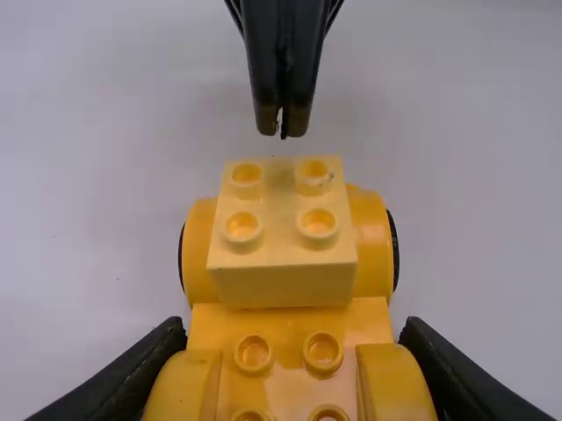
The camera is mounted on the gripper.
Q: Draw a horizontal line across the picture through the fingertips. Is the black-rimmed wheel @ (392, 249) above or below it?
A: above
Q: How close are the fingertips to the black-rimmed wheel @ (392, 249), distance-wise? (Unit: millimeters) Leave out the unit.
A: 37
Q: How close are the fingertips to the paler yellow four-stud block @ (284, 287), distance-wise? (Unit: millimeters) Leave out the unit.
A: 24
